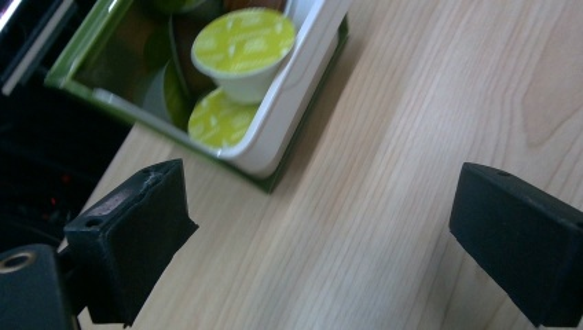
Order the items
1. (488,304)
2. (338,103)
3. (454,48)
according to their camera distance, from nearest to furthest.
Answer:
(488,304)
(454,48)
(338,103)

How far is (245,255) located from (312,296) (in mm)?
60

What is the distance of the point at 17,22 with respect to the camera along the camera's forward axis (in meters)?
1.160

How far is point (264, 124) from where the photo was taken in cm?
14.6

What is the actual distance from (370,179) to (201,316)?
0.474 ft

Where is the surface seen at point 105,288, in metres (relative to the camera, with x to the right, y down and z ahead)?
(-0.039, 0.026, 0.062)

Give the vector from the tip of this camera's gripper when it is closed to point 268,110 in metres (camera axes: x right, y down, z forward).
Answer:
(-0.021, -0.034, 0.033)

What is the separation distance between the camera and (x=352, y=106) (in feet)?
0.646

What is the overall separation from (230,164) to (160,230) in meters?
0.076

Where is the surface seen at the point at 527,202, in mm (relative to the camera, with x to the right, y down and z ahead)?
(54, 9, 68)

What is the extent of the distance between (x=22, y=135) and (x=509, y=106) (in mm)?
1599

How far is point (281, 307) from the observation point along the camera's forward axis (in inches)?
6.52

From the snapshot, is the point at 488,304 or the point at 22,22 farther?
the point at 22,22

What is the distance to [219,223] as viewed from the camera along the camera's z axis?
23.0 centimetres

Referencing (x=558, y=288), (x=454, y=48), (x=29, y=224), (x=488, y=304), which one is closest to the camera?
(x=558, y=288)

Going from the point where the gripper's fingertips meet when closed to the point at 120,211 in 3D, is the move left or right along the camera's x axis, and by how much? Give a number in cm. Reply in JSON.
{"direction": "left", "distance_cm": 4.7}

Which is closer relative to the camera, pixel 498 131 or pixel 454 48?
pixel 498 131

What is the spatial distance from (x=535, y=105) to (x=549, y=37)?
0.037m

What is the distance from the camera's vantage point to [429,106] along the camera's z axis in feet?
0.533

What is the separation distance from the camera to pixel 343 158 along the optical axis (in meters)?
0.183

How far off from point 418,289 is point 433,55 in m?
0.130

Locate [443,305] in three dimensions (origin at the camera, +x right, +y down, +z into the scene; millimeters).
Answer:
(62, 57, 120)

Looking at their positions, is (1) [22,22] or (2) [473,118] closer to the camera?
(2) [473,118]

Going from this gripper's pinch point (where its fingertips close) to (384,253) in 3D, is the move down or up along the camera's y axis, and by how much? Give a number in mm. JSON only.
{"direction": "down", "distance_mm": 35}

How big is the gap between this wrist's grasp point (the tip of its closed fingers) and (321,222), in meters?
0.065

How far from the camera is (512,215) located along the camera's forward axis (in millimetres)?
72

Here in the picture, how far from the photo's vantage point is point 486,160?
134mm
